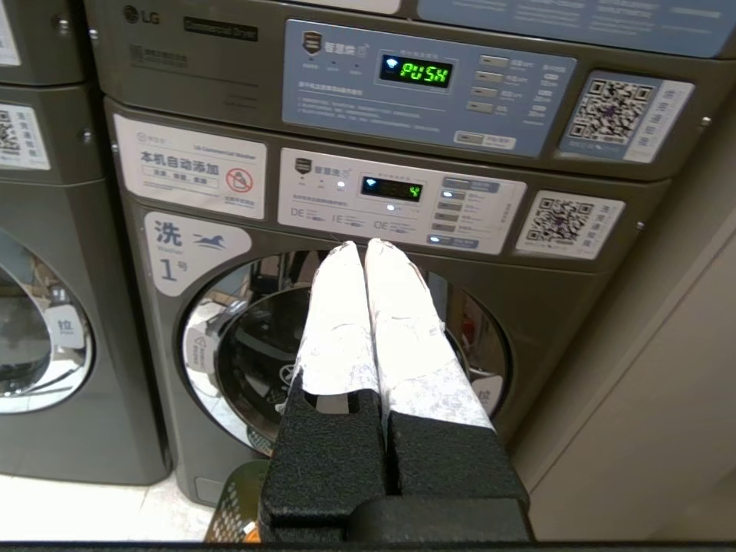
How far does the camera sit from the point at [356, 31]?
About 47.8 centimeters.
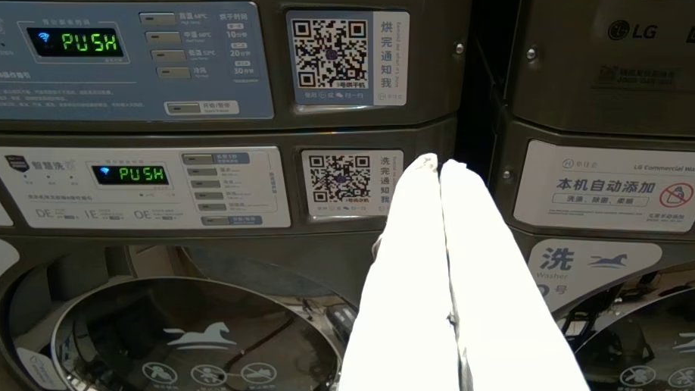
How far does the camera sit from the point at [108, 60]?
About 43.1 centimeters.
